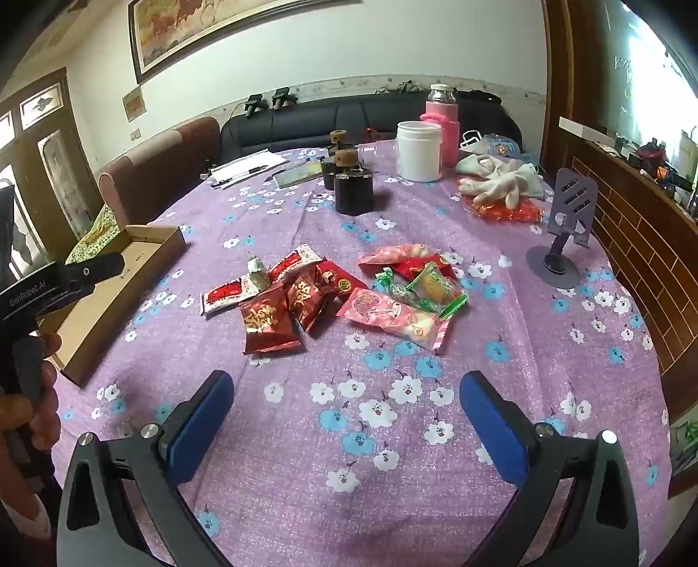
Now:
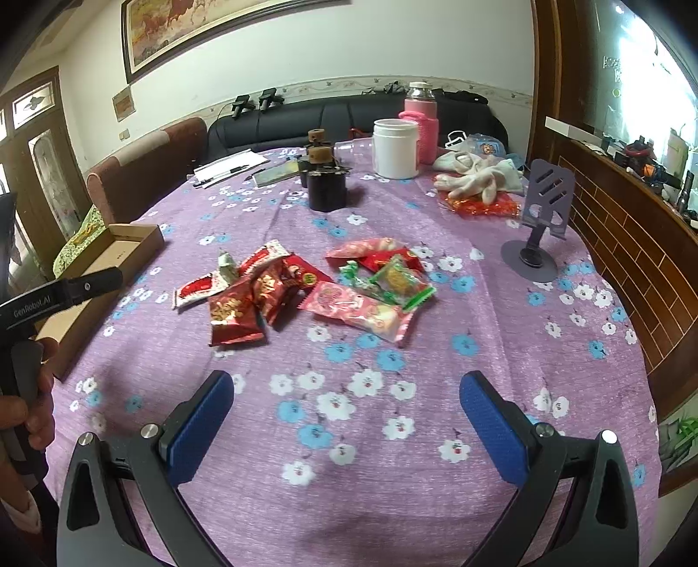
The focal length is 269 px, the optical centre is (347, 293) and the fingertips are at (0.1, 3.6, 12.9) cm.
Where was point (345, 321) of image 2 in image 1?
[383, 329]
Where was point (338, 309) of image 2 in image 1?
[376, 316]
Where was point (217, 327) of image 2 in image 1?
[252, 334]
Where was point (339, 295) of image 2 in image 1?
[376, 302]
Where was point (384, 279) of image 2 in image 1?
[421, 287]
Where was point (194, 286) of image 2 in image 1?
[222, 291]
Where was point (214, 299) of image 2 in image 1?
[247, 305]
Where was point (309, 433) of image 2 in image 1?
[352, 441]
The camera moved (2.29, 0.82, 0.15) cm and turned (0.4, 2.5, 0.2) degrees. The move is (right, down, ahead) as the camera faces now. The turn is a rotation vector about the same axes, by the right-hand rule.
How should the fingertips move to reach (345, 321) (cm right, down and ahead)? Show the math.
Same point in image 1: (383, 329)
Lens distortion: small
With the camera's turn undone = (383, 329) rotated by (-0.4, -2.5, -0.2) degrees = (371, 331)
Parallax in x = 371 - 345 = 26 px
Pixels from centre = 371 - 347 = 24 px
Depth = (focal length · move right - pixels from centre · move ahead) / parallax = (269 · 2.29 - 24 · 0.15) / 26 = (616.01 - 3.6) / 26 = 612.41 / 26 = 23.6 cm
Right of the camera = (x - centre x) · depth / focal length = (345 - 347) · 23.6 / 269 = -0.2 cm
Down from the camera = (y - centre y) · depth / focal length = (321 - 293) · 23.6 / 269 = 2.5 cm
Offset = (right, down, depth) - fingertips = (-0.2, 2.5, 23.6) - (0.1, 3.6, 12.9) = (-0.3, -1.1, 10.7) cm
Is that point where the fingertips would close? no
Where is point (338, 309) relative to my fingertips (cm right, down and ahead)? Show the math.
Same point in image 1: (376, 316)
Lens distortion: small
With the camera's turn undone = (376, 316) rotated by (-0.4, -2.5, -0.2) degrees = (364, 318)
Parallax in x = 364 - 338 = 26 px
Pixels from centre = 364 - 347 = 17 px
Depth = (focal length · move right - pixels from centre · move ahead) / parallax = (269 · 2.29 - 17 · 0.15) / 26 = (616.01 - 2.55) / 26 = 613.46 / 26 = 23.6 cm
Right of the camera = (x - centre x) · depth / focal length = (338 - 347) · 23.6 / 269 = -0.8 cm
Down from the camera = (y - centre y) · depth / focal length = (309 - 293) · 23.6 / 269 = 1.4 cm
Offset = (right, down, depth) - fingertips = (-0.8, 1.4, 23.6) - (0.1, 3.6, 12.9) = (-0.9, -2.2, 10.7) cm
Is that point where the fingertips would close? no
